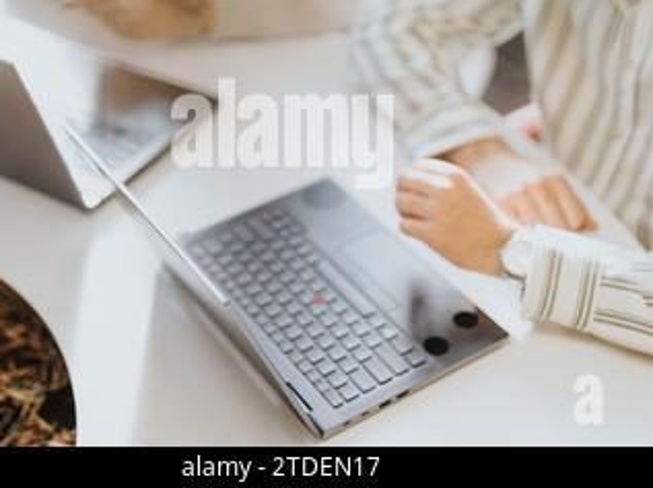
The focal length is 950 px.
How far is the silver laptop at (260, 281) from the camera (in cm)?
83.2
